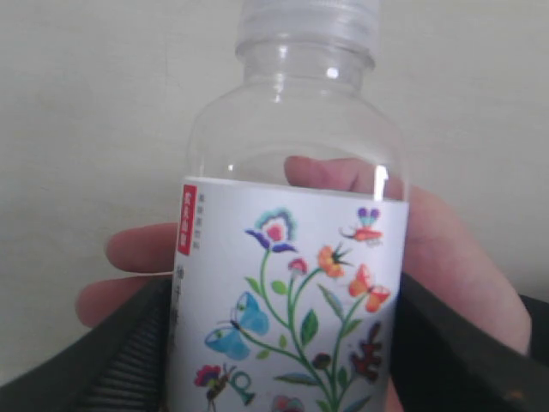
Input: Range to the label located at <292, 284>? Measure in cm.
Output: 8.5 cm
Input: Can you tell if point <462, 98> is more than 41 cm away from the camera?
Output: No
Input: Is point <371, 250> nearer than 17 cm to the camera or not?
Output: Yes
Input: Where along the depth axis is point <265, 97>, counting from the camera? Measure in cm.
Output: 10.7 cm
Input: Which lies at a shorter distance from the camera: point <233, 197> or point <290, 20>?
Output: Point <233, 197>
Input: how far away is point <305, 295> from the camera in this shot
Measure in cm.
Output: 8.4 cm
